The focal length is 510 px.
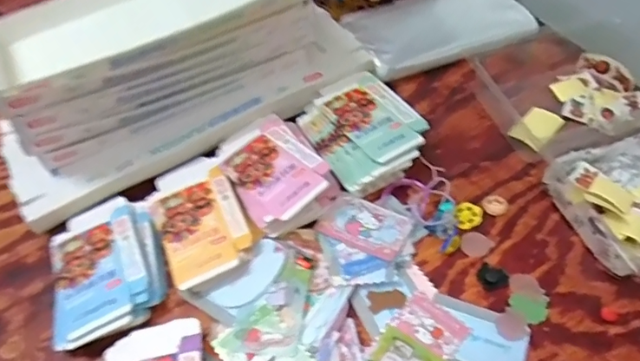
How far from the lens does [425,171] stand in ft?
1.904

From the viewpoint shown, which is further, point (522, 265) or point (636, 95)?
point (636, 95)

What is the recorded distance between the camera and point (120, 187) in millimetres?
567

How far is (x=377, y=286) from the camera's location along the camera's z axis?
1.597 feet

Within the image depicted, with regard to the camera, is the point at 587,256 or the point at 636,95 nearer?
the point at 587,256

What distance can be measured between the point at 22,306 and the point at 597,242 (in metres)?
0.570

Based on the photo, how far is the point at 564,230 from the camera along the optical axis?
52.0cm

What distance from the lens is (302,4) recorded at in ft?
1.883

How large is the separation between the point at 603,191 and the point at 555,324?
138 mm

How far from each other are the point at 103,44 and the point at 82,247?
32.8cm

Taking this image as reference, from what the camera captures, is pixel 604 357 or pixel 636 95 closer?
pixel 604 357

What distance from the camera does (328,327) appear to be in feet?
1.504

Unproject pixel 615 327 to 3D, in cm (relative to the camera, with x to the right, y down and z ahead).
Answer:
(26.2, 13.1, 45.1)

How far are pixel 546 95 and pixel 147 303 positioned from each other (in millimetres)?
520

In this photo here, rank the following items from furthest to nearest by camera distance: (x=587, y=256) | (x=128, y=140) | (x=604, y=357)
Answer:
(x=128, y=140)
(x=587, y=256)
(x=604, y=357)

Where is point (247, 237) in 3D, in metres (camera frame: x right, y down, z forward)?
(-0.073, 0.057, 0.514)

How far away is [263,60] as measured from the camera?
0.609 metres

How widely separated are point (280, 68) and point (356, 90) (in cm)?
9.8

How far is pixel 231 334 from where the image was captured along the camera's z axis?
0.465 m

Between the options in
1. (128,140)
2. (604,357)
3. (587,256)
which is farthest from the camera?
(128,140)

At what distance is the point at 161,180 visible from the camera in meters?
0.576

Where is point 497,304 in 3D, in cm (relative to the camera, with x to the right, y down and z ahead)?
(16.5, 11.5, 47.3)

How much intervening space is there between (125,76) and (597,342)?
0.512m
